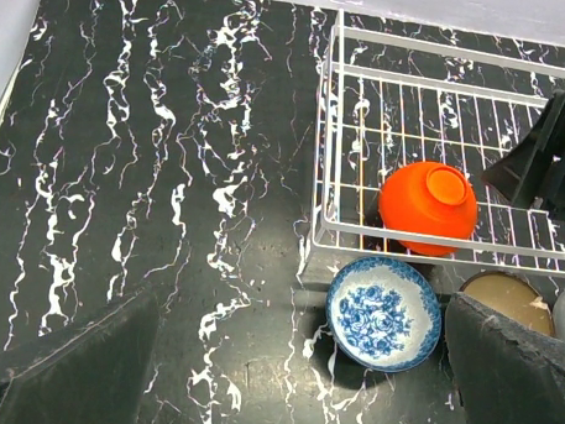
lateral move to align with the red bowl at column 427, row 205: right: 12.4 cm
viewer distance to the red bowl at column 427, row 205: 49.7 cm
